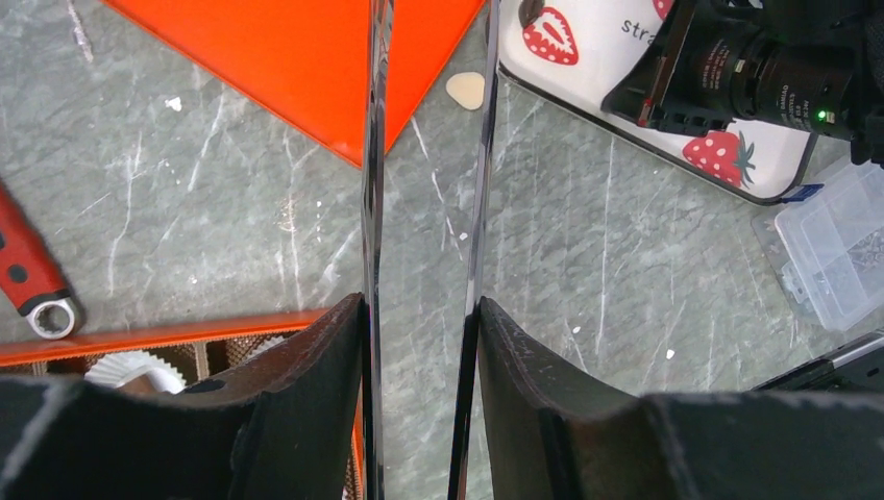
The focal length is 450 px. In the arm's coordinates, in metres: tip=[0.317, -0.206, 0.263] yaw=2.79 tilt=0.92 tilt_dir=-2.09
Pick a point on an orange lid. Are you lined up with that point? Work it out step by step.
Orange lid: pixel (292, 63)
Spot straight below the gripper: (373, 275)
Gap right in the image ~ -0.071 m
Gap up in the image ~ 0.175 m
Image right, in the arm's axes = (cos(yaw), sin(yaw)) = (cos(2.79), sin(2.79)) = (-0.939, 0.344)
Image up, in the arm's axes = (-sin(yaw), cos(yaw)) = (-0.344, -0.939)
Move = gap right * image right + gap up * image up = -0.071 * (-0.939, 0.344) + 0.175 * (-0.344, -0.939) = (0.006, -0.189) m
Goal = tip + move = (0.317, -0.206) + (0.006, -0.189) = (0.323, -0.395) m
Distance to move = sqrt(0.006**2 + (-0.189)**2) = 0.189 m
Lined up (within 0.02 m)? 0.189 >= 0.02, so no
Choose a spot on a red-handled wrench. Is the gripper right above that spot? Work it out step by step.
Red-handled wrench: pixel (30, 276)
Spot straight below the gripper: (373, 275)
Gap right in the image ~ -0.254 m
Gap up in the image ~ -0.002 m
Image right, in the arm's axes = (cos(yaw), sin(yaw)) = (cos(2.79), sin(2.79)) = (-0.939, 0.344)
Image up, in the arm's axes = (-sin(yaw), cos(yaw)) = (-0.344, -0.939)
Move = gap right * image right + gap up * image up = -0.254 * (-0.939, 0.344) + (-0.002) * (-0.344, -0.939) = (0.239, -0.085) m
Goal = tip + move = (0.317, -0.206) + (0.239, -0.085) = (0.556, -0.291) m
Distance to move = sqrt(0.239**2 + (-0.085)**2) = 0.254 m
Lined up (within 0.02 m)? 0.254 >= 0.02, so no
